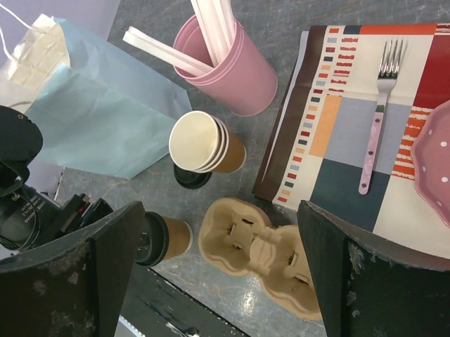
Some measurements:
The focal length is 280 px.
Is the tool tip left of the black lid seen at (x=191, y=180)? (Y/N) N
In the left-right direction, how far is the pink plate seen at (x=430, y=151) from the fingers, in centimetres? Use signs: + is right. 26.3
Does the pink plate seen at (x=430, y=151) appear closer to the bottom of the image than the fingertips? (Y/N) N
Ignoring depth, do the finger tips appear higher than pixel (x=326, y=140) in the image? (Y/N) N
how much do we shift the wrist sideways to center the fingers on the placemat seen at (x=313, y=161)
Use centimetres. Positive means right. 14.1
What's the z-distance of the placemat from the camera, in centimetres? 42.3
